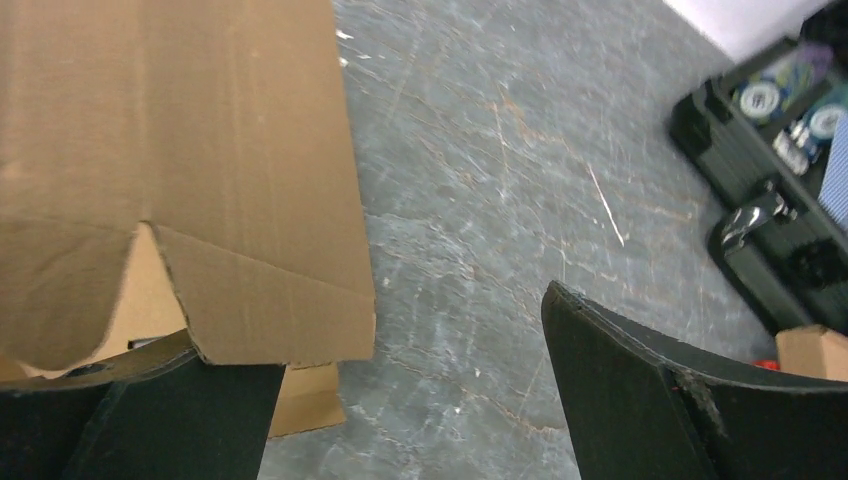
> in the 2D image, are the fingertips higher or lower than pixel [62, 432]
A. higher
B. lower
A. higher
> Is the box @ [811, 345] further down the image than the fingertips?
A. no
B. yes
B. yes
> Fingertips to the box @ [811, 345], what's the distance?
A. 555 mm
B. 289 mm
B. 289 mm
